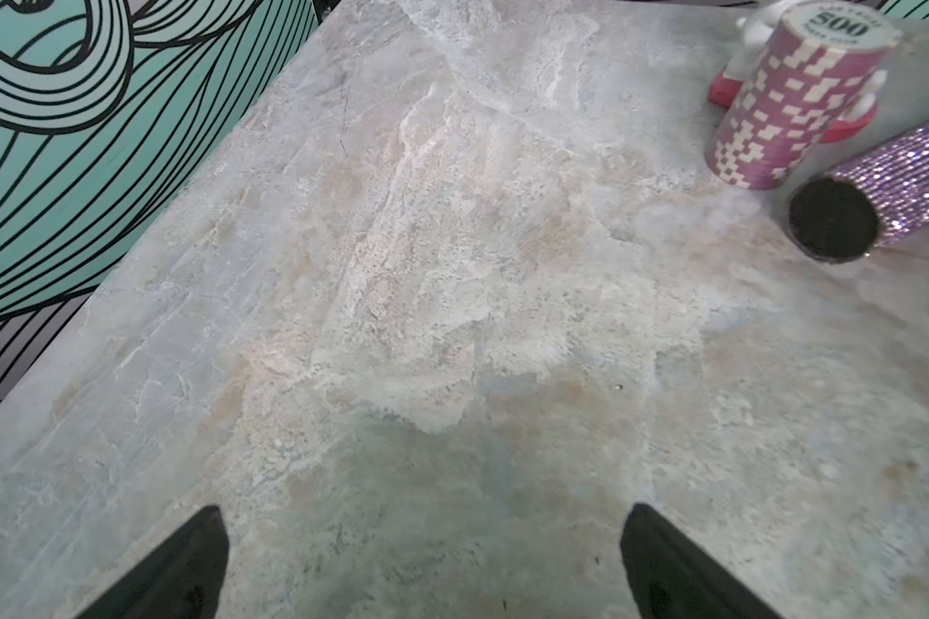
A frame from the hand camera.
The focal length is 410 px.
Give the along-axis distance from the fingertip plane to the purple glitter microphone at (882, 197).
9.7 centimetres.
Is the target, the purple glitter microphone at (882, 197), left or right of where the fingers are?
Right.
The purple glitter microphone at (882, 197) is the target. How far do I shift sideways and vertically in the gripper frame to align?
18.1 centimetres right, 4.3 centimetres up.
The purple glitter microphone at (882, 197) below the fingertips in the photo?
No.
